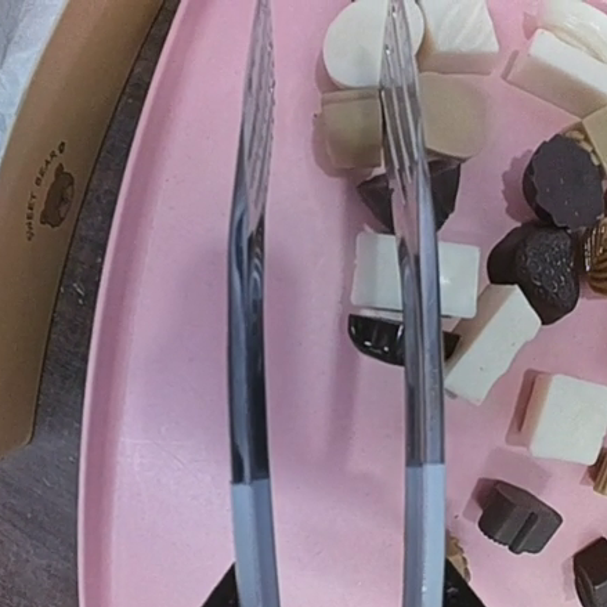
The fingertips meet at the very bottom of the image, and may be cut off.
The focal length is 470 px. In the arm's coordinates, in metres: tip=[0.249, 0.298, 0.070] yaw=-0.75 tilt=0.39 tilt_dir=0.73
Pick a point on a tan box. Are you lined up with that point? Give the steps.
Tan box: at (76, 83)
Going straight down, the gripper lands at: (335, 489)
Offset right in the image ~ -0.075 m
Offset up in the image ~ 0.127 m
Image right, in the arm's axes = (cos(yaw), sin(yaw)) = (cos(-0.75), sin(-0.75)) = (0.732, -0.682)
Image up, in the arm's axes = (-sin(yaw), cos(yaw)) = (0.682, 0.732)
Move = offset right * image right + offset up * image up = -0.075 * (0.732, -0.682) + 0.127 * (0.682, 0.732) = (0.032, 0.144) m
New position = tip + move = (0.249, 0.298) + (0.032, 0.144) = (0.281, 0.442) m
Distance to move = sqrt(0.032**2 + 0.144**2) = 0.148 m
Lined up (within 0.02 m)? 0.148 >= 0.02, so no
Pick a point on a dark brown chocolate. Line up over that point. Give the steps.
Dark brown chocolate: at (563, 179)
Going straight down, the gripper lands at: (335, 489)
Offset right in the image ~ 0.071 m
Offset up in the image ~ 0.098 m
Image right, in the arm's axes = (cos(yaw), sin(yaw)) = (cos(-0.75), sin(-0.75)) = (0.732, -0.682)
Image up, in the arm's axes = (-sin(yaw), cos(yaw)) = (0.682, 0.732)
Move = offset right * image right + offset up * image up = 0.071 * (0.732, -0.682) + 0.098 * (0.682, 0.732) = (0.119, 0.023) m
New position = tip + move = (0.249, 0.298) + (0.119, 0.023) = (0.368, 0.321) m
Distance to move = sqrt(0.119**2 + 0.023**2) = 0.121 m
Lined up before moving (within 0.02 m)? 0.121 >= 0.02, so no
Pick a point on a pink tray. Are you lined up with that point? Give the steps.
Pink tray: at (154, 503)
Going straight down, the gripper lands at: (335, 489)
Offset right in the image ~ -0.062 m
Offset up in the image ~ -0.006 m
Image right, in the arm's axes = (cos(yaw), sin(yaw)) = (cos(-0.75), sin(-0.75)) = (0.732, -0.682)
Image up, in the arm's axes = (-sin(yaw), cos(yaw)) = (0.682, 0.732)
Move = offset right * image right + offset up * image up = -0.062 * (0.732, -0.682) + (-0.006) * (0.682, 0.732) = (-0.049, 0.038) m
New position = tip + move = (0.249, 0.298) + (-0.049, 0.038) = (0.200, 0.336) m
Distance to move = sqrt((-0.049)**2 + 0.038**2) = 0.062 m
Lined up (within 0.02 m)? 0.062 >= 0.02, so no
